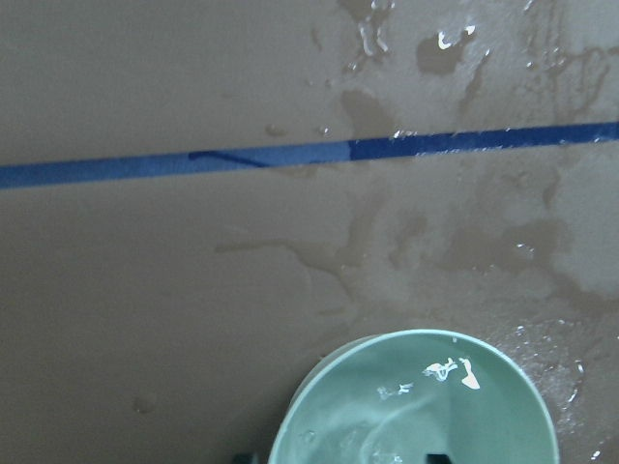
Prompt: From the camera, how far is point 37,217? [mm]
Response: 191

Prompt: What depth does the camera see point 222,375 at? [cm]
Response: 20.3

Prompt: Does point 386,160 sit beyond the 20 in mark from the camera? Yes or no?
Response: No.

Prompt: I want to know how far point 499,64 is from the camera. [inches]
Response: 9.0

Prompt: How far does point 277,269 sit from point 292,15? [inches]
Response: 4.7

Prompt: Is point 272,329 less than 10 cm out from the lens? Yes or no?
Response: No.

